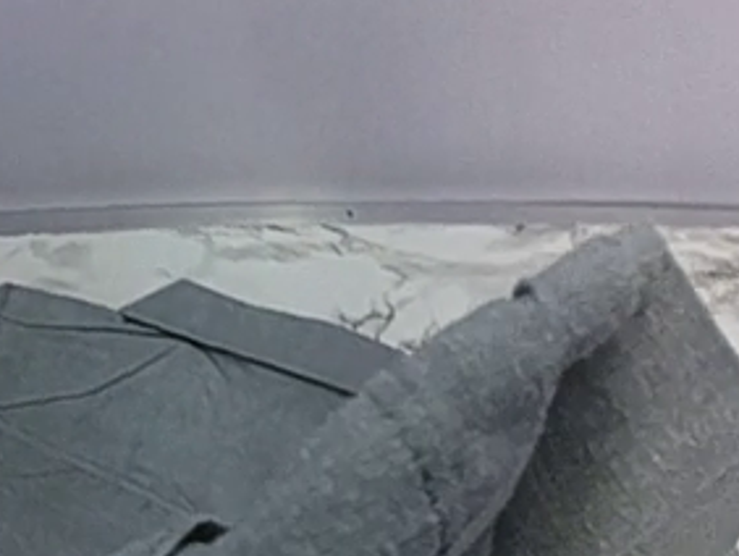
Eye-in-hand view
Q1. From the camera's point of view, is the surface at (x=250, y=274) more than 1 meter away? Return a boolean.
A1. False

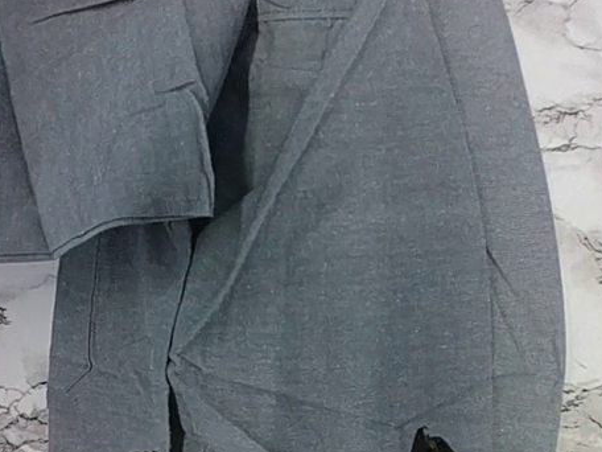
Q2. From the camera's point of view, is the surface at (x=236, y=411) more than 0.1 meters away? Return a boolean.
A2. True

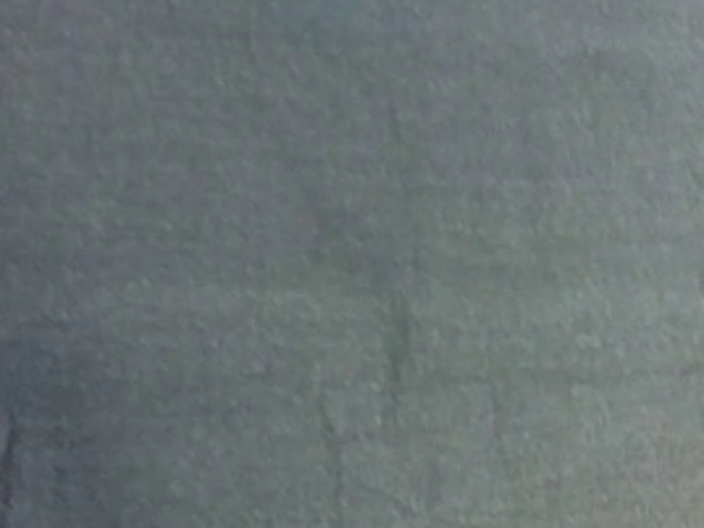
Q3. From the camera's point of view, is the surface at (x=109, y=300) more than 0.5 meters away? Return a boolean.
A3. False

